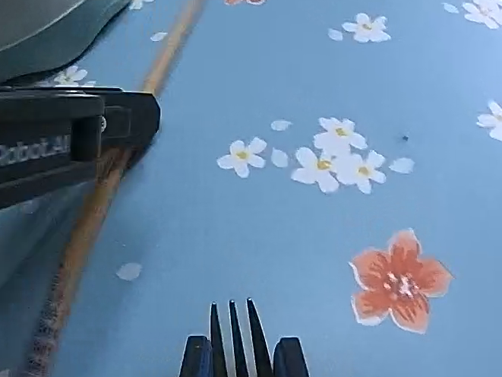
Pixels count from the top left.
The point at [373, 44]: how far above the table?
0 in.
